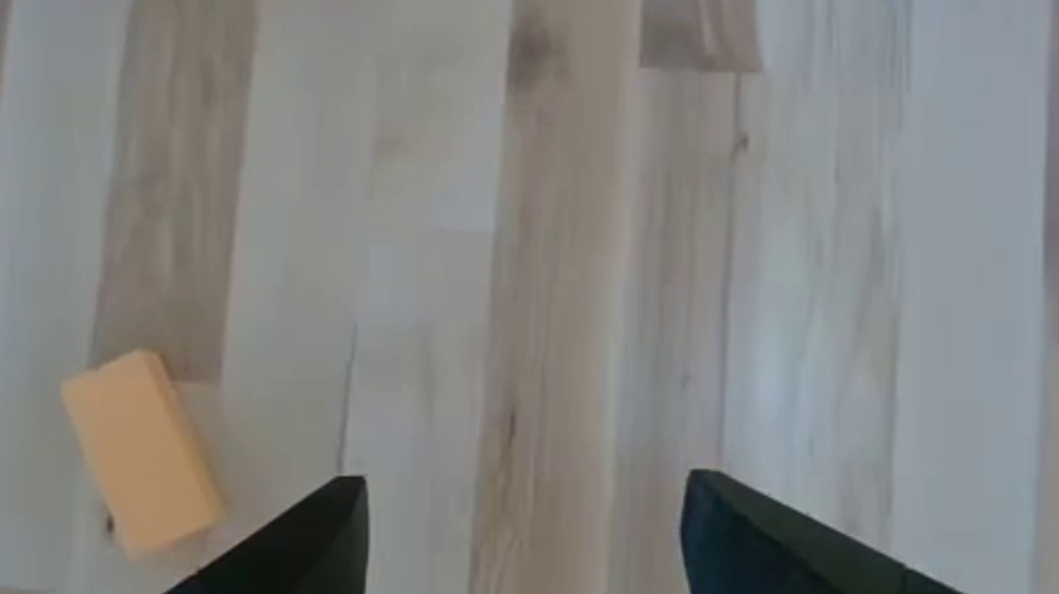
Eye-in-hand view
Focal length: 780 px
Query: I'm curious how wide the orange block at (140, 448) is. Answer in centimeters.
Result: About 3 centimeters
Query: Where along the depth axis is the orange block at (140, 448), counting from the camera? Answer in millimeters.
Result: About 247 millimeters
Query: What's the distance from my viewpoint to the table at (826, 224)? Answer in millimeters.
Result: About 254 millimeters
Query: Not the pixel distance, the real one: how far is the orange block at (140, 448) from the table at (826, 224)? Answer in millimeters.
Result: About 232 millimeters
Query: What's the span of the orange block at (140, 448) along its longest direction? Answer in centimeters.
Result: About 6 centimeters
